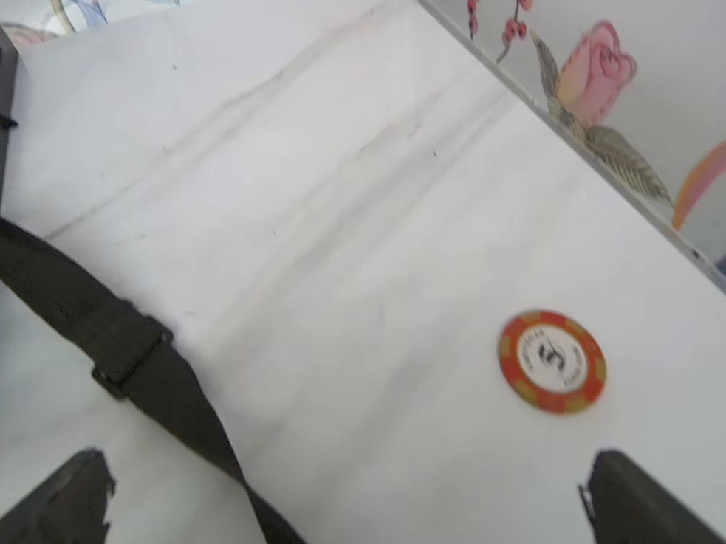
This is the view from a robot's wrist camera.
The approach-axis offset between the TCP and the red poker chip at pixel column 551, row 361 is 8.7 centimeters.
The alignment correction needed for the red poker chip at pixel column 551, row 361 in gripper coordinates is 8.0 centimeters to the right and 5.3 centimeters down.
